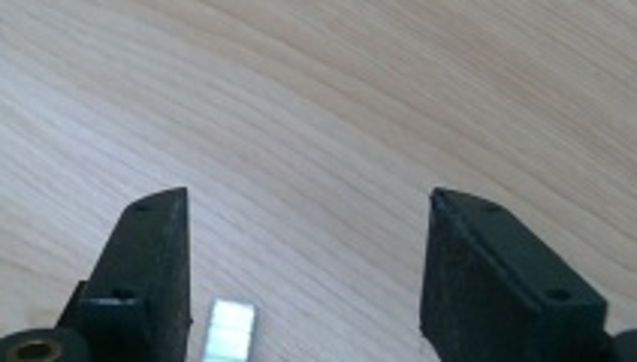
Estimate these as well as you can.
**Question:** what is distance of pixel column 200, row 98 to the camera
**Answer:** 213 millimetres

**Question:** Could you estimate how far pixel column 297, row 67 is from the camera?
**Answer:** 221 millimetres

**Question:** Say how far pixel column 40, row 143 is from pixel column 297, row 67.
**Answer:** 87 millimetres

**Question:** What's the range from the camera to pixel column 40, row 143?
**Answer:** 201 millimetres

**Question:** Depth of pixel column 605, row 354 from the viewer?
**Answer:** 72 millimetres

